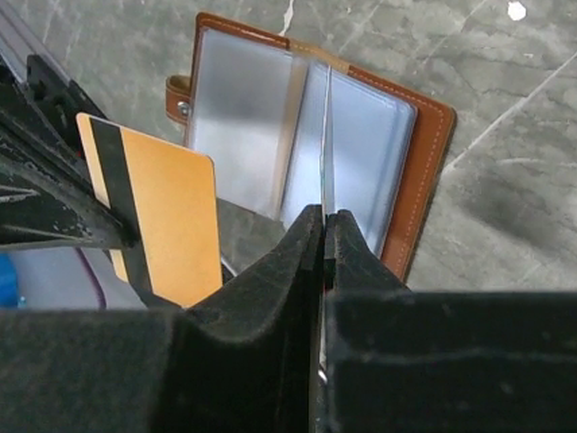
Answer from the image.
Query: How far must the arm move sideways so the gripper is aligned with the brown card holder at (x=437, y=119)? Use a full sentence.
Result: To be in line with the brown card holder, the fingertips should slide 4.0 cm right.
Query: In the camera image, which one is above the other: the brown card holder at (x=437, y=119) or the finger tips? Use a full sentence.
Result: The brown card holder at (x=437, y=119) appears above the finger tips in the camera image.
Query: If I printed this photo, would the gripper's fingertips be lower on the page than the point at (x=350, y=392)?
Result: No.
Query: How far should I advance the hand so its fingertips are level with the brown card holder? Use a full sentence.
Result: The axial distance from the jaws to the brown card holder is 7.0 cm.
